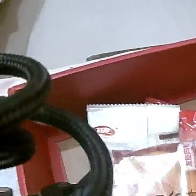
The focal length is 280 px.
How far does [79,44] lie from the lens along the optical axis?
76.7 centimetres

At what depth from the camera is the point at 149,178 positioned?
0.475 ft

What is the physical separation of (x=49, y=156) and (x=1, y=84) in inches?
4.29

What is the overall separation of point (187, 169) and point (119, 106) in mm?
87

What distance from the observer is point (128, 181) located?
0.483ft

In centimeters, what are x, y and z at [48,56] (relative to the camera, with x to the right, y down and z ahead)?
(-13.8, -11.2, 74.7)

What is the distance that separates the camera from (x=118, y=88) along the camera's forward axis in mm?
217

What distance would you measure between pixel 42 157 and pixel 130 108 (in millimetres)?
82

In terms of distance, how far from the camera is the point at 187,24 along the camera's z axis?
78.0 cm

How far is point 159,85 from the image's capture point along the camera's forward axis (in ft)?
0.745

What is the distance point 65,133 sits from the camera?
245 millimetres

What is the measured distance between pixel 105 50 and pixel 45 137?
536 millimetres

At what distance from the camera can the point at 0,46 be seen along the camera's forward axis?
0.794 meters

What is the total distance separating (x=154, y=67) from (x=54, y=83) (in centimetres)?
7.7

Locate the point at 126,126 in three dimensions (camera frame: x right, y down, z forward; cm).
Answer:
(2.1, 2.1, 20.4)

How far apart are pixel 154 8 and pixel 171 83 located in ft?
2.231

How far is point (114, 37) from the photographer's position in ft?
2.530

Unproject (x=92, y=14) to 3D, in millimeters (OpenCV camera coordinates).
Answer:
(-24, -264, 853)
